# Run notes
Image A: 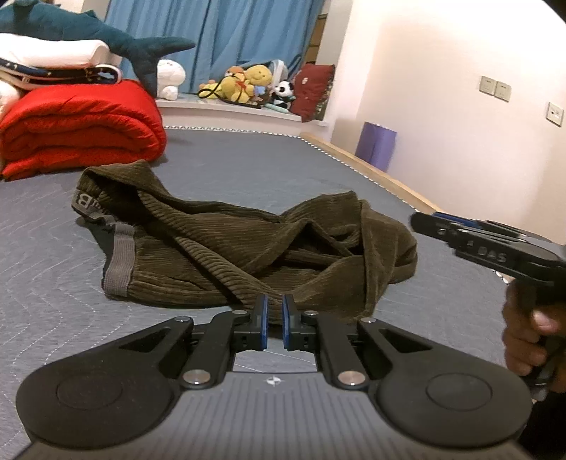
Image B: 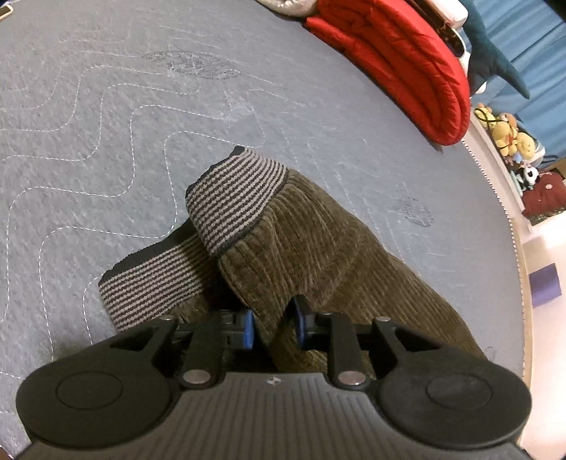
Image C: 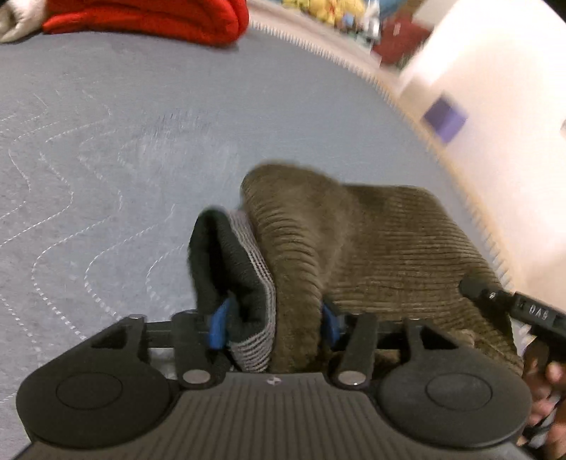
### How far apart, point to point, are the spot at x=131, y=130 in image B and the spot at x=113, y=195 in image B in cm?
7.8 cm

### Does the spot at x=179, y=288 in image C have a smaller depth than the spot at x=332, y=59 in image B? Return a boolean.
true

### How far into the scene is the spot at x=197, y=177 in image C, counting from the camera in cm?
29.6 cm

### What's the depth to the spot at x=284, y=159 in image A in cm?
103.3 cm

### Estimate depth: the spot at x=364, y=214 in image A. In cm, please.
51.3 cm

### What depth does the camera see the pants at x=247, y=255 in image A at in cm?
40.6 cm

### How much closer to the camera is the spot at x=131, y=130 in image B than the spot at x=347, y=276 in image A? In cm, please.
18.6 cm

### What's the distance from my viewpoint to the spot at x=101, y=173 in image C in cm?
23.9 cm

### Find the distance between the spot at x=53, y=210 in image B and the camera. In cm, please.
15.9 cm

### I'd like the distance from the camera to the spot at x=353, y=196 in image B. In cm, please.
36.3 cm

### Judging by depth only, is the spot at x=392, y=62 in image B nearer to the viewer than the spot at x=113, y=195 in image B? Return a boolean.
false

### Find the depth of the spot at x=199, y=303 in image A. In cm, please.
34.3 cm

